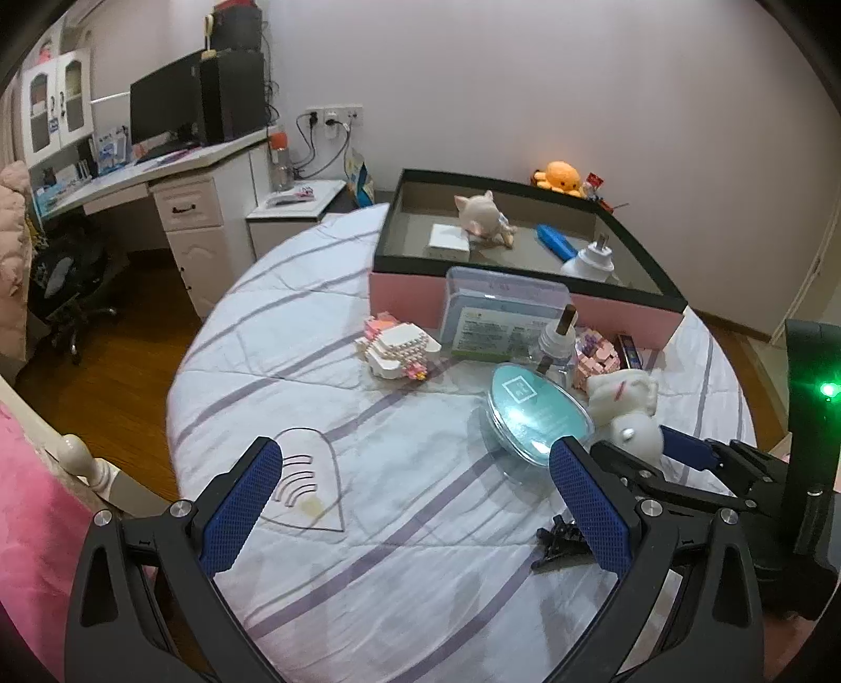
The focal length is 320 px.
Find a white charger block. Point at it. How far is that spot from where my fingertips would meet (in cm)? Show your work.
Where the fingertips would meet: pixel (412, 430), depth ≈ 13.1 cm
White charger block: pixel (448, 240), depth ≈ 29.4 cm
Ahead = object depth − fingertip depth = 29.4 − 13.1 = 16.3 cm
Right of the fingertips ≈ 3.4 cm
Down from the fingertips ≈ -13.4 cm
Total distance = √(ahead² + right² + down²) = √(16.3² + 3.4² + (-13.4)²) = 21.4 cm
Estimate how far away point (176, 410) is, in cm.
17.8
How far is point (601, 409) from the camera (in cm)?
15.8
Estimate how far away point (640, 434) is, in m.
0.143
